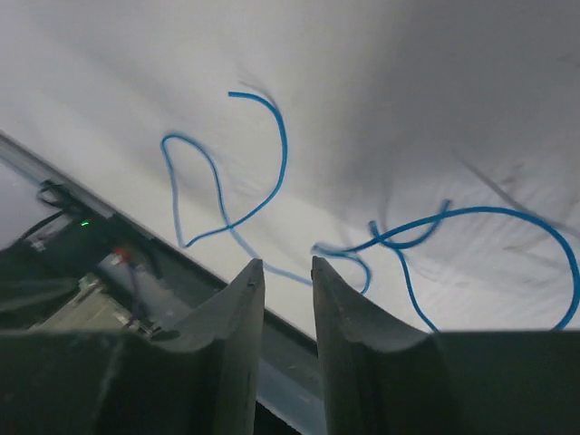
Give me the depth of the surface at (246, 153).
The camera is 0.17 metres from the surface at (246, 153).
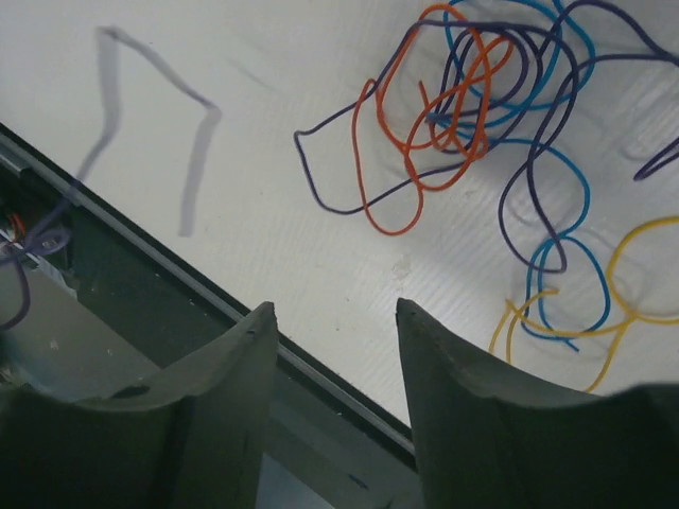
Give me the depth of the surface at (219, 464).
The camera is 0.08 metres from the surface at (219, 464).
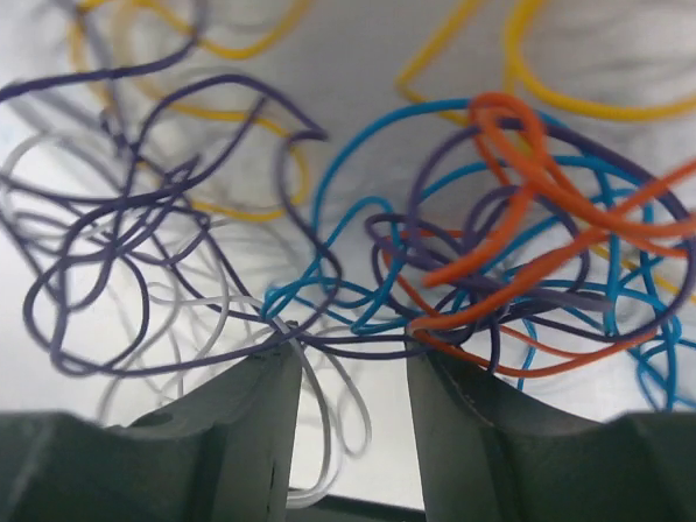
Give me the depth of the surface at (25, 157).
The camera is 0.18 metres from the surface at (25, 157).
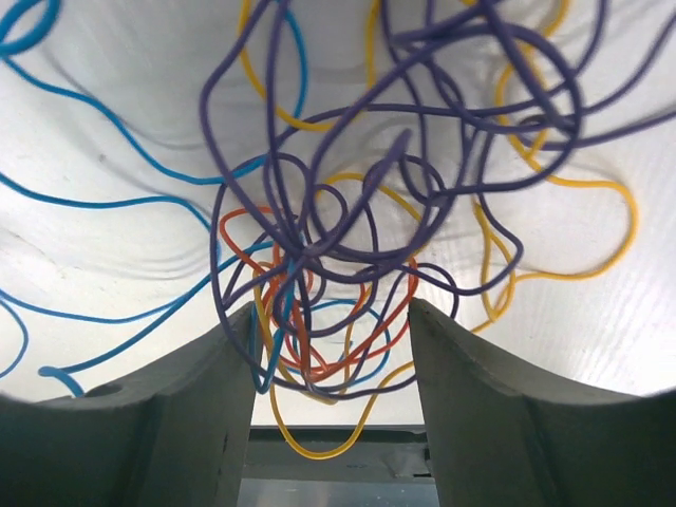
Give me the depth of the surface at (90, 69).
The camera is 0.11 metres from the surface at (90, 69).
